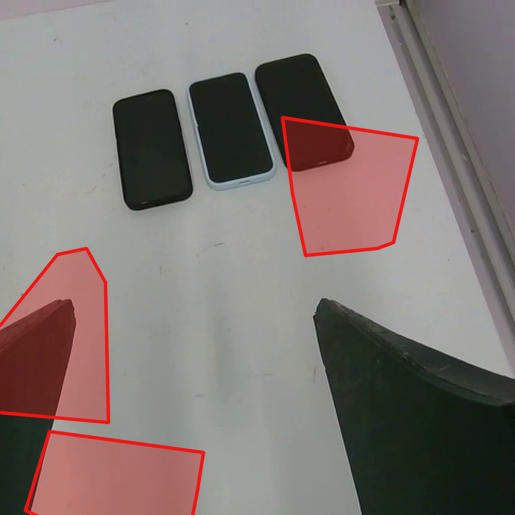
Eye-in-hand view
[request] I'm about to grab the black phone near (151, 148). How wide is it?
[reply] 7.5 cm
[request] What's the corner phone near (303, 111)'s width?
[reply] 7.6 cm
